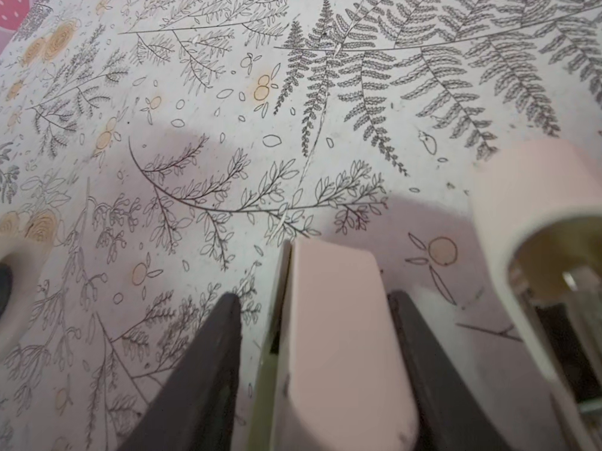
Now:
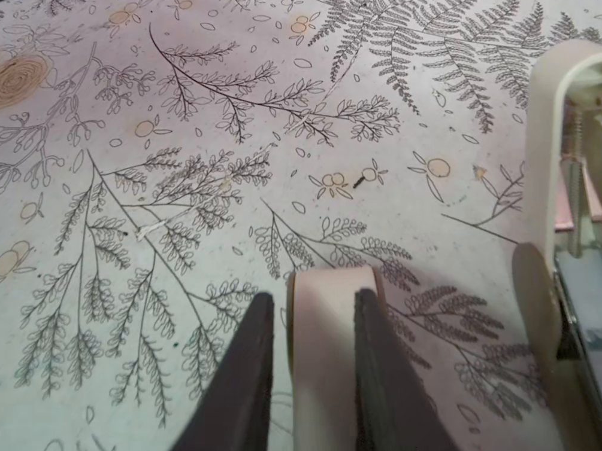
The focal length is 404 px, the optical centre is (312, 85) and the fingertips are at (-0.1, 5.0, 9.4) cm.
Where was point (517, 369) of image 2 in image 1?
out of view
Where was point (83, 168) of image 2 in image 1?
[96, 337]
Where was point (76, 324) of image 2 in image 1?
out of view
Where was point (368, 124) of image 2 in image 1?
[351, 207]
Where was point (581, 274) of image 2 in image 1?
out of view
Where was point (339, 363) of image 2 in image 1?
out of view
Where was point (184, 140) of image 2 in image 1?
[174, 280]
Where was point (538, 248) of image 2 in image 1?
[572, 425]
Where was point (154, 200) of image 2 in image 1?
[157, 365]
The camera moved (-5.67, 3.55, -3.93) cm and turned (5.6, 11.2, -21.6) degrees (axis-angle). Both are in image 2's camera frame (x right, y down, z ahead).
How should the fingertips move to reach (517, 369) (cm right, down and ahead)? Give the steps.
Same point in image 1: out of view, so can't triangulate
Depth ≈ 11.7 cm
Right of the camera ≈ 5.9 cm
Down from the camera ≈ 7.7 cm
From the fingertips = (right, down, depth) - fingertips = (5.9, 7.7, 11.7) - (-0.1, 5.0, 9.4) = (6.0, 2.7, 2.3) cm
Would closing now pinch that exact spot? no
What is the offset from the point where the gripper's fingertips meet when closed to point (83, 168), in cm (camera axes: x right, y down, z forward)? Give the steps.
Same point in image 1: (96, 337)
Lens distortion: small
With the camera's turn undone = (96, 337) rotated by (-5.6, -11.2, 21.6) degrees = (-149, 304)
Shift in x = -149 - 83 = -232 px
Pixels from centre = -149 - 312 = -461 px
Depth = (focal length × move right - pixels from centre × move ahead) / shift = (404 × (-5.67) - (-461) × (-3.93)) / (-232) = (-2290.68 - 1811.73) / (-232) = -4102.41 / (-232) = 17.7 cm
Right of the camera ≈ -10.1 cm
Down from the camera ≈ 3.4 cm
From the fingertips = (right, down, depth) - fingertips = (-10.1, 3.4, 17.7) - (-0.1, 5.0, 9.4) = (-10.0, -1.6, 8.3) cm
Would closing now pinch that exact spot? no
